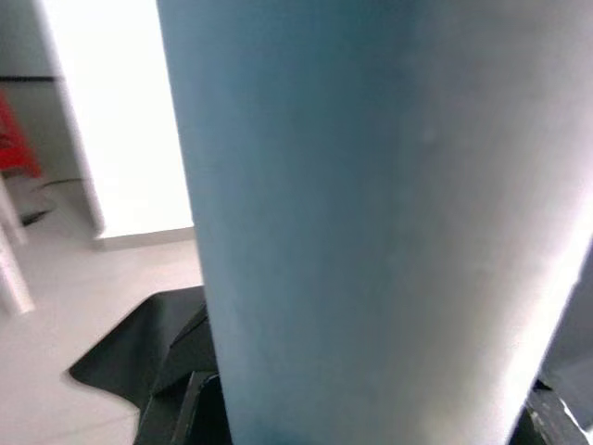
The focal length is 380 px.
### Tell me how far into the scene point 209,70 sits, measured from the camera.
I'd say 4.3cm.

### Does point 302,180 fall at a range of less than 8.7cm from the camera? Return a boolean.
true

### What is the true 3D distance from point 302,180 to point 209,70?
1.6cm or so.

